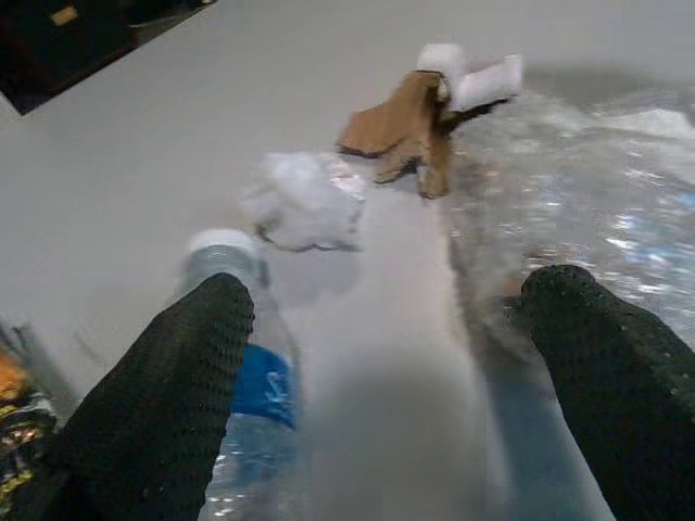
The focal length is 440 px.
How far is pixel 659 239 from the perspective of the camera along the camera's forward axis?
0.115 meters

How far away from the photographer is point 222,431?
0.083 meters

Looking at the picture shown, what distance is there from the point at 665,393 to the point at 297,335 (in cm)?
14.7

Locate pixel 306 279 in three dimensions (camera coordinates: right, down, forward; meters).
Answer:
(-0.021, 0.010, 0.213)

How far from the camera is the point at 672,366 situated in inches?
2.48

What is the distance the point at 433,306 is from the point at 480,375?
0.115ft

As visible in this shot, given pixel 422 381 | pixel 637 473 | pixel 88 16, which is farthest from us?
pixel 88 16

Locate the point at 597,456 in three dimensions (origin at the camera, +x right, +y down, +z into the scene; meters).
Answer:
(0.042, 0.033, 0.075)

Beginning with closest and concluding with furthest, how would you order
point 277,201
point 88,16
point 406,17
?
point 277,201 < point 406,17 < point 88,16

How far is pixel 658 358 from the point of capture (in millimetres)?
64

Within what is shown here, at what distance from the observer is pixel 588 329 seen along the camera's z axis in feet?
0.258

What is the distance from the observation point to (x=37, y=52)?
89.7 centimetres

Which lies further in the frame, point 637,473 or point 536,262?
point 536,262

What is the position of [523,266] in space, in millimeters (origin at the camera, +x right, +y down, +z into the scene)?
(48, 3, 123)

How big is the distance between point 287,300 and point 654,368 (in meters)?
0.162

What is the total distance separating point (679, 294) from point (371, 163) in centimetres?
18.0

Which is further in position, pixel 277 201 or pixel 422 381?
pixel 277 201

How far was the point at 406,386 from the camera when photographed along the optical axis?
16.0cm

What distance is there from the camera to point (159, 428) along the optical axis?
0.199ft

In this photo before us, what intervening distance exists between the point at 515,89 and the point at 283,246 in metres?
0.135

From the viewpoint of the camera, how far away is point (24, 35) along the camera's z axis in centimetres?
87.4

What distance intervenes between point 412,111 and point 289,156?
3.30 inches

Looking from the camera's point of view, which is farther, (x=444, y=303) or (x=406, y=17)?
(x=406, y=17)
